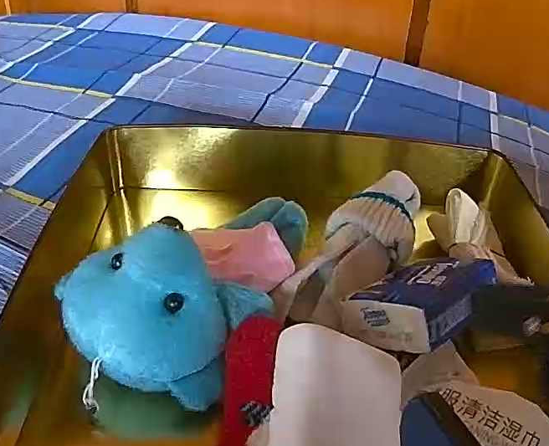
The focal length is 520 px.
How far from the camera would you say the red sock located at (241, 430) is?
(A) 19.8 cm
(B) 89.4 cm
(C) 54.1 cm
(D) 32.7 cm
(A) 19.8 cm

What's the z-distance of the white striped sock located at (382, 206) from the camera?
(A) 28.1 cm
(B) 19.7 cm
(C) 13.8 cm
(D) 9.7 cm
(A) 28.1 cm

Quick one: depth of the pink cloth located at (248, 251)?
(A) 24.8 cm
(B) 37.5 cm
(A) 24.8 cm

Looking at this photo, is the blue tissue pack located at (424, 305) farther from the camera than the gold box located at (71, 200)?
(A) Yes
(B) No
(B) No

What's the depth of the spot at (166, 300) in this frame?
(A) 29.2 cm
(B) 20.0 cm
(C) 13.7 cm
(D) 42.7 cm
(B) 20.0 cm

Distance of the white striped sock located at (382, 206) relative to the blue tissue pack located at (424, 305)?
(A) 39.6 cm
(B) 13.6 cm
(C) 7.9 cm
(D) 23.2 cm
(C) 7.9 cm

For this image, determine the depth of the blue plush toy located at (148, 315).
(A) 9.6 cm
(B) 19.7 cm
(B) 19.7 cm

Check the photo: how much farther is the spot at (327, 99) than the spot at (503, 347)?
(A) 20.6 cm
(B) 30.5 cm
(A) 20.6 cm

